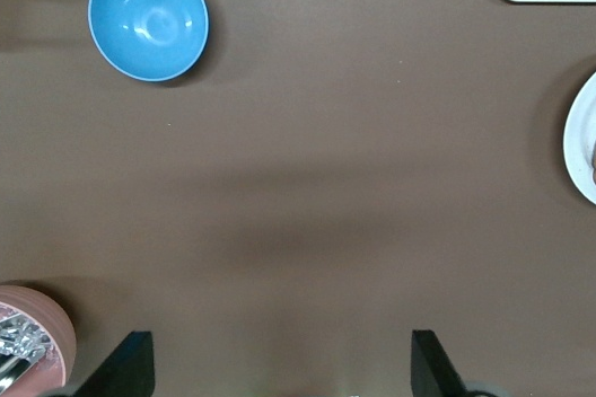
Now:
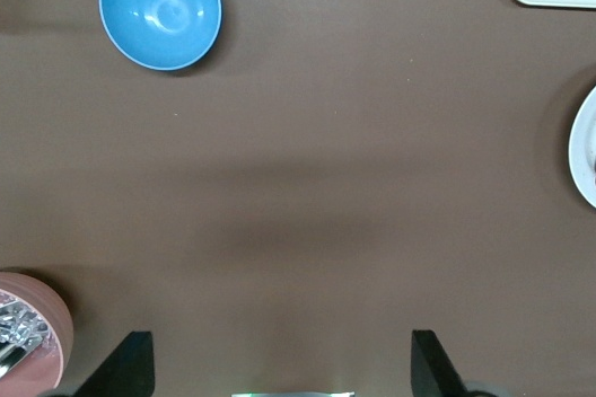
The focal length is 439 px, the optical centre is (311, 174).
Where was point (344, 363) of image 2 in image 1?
[347, 367]
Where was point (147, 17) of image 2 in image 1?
[136, 30]
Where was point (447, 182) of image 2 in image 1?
[442, 182]
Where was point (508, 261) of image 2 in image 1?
[508, 259]
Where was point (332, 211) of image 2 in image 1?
[328, 215]
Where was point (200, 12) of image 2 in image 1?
[188, 23]
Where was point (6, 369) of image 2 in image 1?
[11, 381]
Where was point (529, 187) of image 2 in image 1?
[526, 185]
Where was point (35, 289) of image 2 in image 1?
[37, 302]
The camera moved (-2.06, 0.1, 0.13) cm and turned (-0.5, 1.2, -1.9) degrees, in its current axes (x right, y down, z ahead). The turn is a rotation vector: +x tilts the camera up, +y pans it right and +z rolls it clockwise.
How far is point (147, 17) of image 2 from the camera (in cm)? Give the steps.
In image 1: (136, 30)
Lens distortion: small
Without the rotation = (136, 30) rotated by (0.5, -1.2, 1.9) degrees = (130, 19)
Disparity in x = 130 - 147 = -17 px
Pixels from centre = 130 - 311 = -181 px
Depth = (focal length * move right - pixels from centre * move ahead) / disparity = (439 * (-2.06) - (-181) * 0.13) / (-17) = (-904.34 - (-23.53)) / (-17) = -880.81 / (-17) = 51.8 cm
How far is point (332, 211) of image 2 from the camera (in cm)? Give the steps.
In image 1: (328, 215)
Lens distortion: small
Without the rotation = (328, 215) rotated by (0.5, -1.2, 1.9) degrees = (317, 212)
Disparity in x = 317 - 332 = -15 px
Pixels from centre = 317 - 311 = 6 px
Depth = (focal length * move right - pixels from centre * move ahead) / disparity = (439 * (-2.06) - 6 * 0.13) / (-15) = (-904.34 - 0.78) / (-15) = -905.12 / (-15) = 60.3 cm
